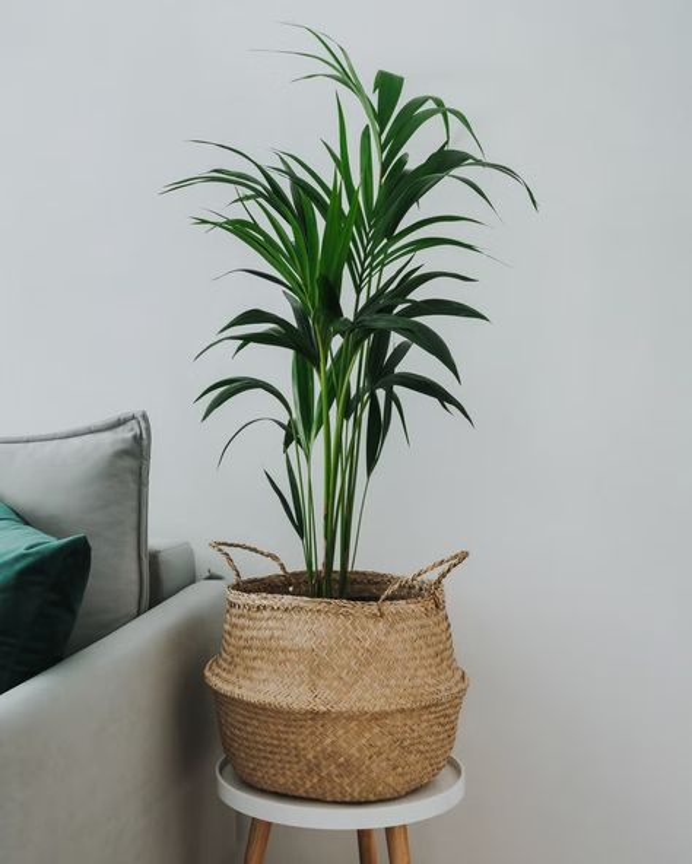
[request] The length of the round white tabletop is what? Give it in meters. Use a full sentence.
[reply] In the real world, the longest dimension of the round white tabletop is about 0.32 m.
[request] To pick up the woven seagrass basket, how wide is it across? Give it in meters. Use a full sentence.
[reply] Side to side, the width of the woven seagrass basket is about 0.35 m.
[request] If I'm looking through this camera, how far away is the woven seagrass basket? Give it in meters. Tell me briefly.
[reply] The depth of the woven seagrass basket is 1.98 m.
